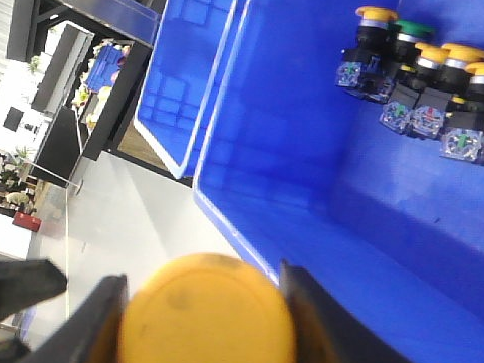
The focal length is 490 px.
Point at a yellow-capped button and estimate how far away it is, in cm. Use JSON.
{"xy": [208, 349], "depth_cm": 10.2}
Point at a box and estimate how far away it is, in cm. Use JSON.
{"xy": [406, 231], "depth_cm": 44.7}
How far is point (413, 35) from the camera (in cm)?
45.7
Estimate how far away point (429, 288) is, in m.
0.403
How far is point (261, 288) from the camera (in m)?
0.106
